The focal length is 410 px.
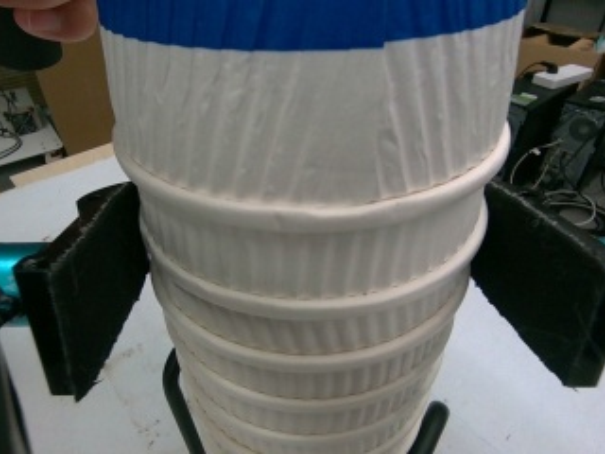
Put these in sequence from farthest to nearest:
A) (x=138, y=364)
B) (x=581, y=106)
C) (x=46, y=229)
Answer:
(x=581, y=106) > (x=46, y=229) > (x=138, y=364)

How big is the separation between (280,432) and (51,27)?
0.439 feet

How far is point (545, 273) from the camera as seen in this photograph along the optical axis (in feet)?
0.27

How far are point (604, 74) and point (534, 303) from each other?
103.72 inches

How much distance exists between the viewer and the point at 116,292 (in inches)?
3.29

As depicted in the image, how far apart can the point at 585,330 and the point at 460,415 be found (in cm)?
22.1

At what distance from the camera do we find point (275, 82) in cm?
4.9

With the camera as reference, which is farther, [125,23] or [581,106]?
[581,106]

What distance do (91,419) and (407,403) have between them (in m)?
0.25

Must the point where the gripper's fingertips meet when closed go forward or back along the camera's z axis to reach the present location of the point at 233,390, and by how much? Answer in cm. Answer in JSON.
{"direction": "back", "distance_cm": 3.1}

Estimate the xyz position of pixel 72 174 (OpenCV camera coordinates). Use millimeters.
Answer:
(-293, -66, 503)

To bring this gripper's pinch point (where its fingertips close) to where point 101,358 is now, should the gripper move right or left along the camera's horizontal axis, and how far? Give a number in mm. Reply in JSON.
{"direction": "left", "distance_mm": 40}

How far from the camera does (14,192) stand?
47.4cm

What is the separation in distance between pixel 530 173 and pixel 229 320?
5.920 ft

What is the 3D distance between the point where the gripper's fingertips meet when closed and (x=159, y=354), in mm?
230

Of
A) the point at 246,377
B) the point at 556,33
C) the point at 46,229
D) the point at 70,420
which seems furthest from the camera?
the point at 556,33

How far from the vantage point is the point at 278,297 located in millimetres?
65

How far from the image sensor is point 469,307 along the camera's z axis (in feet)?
1.10

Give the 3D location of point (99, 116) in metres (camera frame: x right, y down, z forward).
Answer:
(-0.880, -0.479, 1.712)

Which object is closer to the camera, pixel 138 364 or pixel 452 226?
pixel 452 226

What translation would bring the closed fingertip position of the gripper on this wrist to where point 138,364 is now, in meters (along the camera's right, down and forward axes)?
(-0.120, 0.093, 0.177)

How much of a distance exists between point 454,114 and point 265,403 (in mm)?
62

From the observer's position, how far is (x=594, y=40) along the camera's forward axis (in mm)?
2311

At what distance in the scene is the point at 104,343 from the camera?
7.9 centimetres

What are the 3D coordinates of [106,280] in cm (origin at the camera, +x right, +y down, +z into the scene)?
(-3.9, 1.1, 8.0)

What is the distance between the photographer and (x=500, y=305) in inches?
3.75

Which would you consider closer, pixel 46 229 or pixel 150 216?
pixel 150 216
